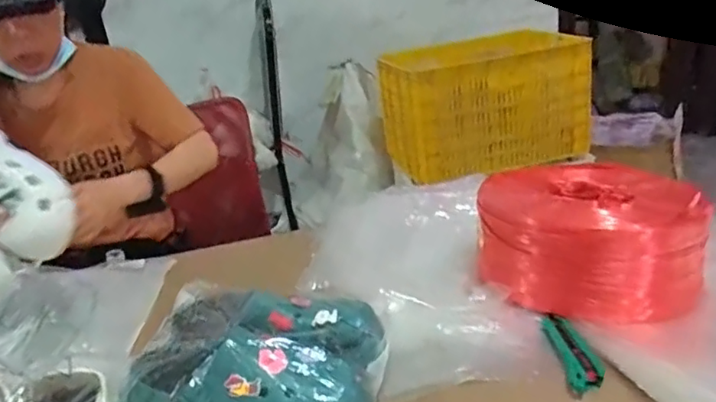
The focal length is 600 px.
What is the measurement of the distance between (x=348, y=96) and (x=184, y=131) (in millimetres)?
1046

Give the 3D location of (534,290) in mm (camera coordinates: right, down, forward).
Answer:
(228, 116, 775)

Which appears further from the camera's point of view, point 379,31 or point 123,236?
point 379,31

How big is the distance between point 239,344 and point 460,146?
135.0 cm

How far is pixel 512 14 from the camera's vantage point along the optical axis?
8.082 feet

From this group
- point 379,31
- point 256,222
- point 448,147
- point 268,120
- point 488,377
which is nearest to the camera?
point 488,377

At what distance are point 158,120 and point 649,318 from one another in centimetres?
85.1

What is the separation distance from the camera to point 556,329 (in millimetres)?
690

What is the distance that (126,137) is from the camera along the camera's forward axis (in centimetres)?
105.0

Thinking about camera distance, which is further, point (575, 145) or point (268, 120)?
point (268, 120)

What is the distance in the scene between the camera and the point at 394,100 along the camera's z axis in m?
1.87

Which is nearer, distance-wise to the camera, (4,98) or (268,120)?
(4,98)

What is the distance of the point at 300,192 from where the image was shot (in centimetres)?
260.6

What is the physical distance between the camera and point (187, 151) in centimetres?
104.4

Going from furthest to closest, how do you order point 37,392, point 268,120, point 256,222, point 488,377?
1. point 268,120
2. point 256,222
3. point 488,377
4. point 37,392

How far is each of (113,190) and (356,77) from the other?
1.35 metres

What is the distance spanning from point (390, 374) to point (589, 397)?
0.21 meters

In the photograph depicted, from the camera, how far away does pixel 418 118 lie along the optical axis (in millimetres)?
1772

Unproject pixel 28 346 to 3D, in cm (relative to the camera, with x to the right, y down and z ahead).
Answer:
(-45.0, 19.9, 81.8)

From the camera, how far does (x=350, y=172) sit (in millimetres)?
2211

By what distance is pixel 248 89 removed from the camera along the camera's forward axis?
2.44 metres

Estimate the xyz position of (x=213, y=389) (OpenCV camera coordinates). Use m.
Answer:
(-0.138, 0.180, 0.572)

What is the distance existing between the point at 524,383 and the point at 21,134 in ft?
2.92
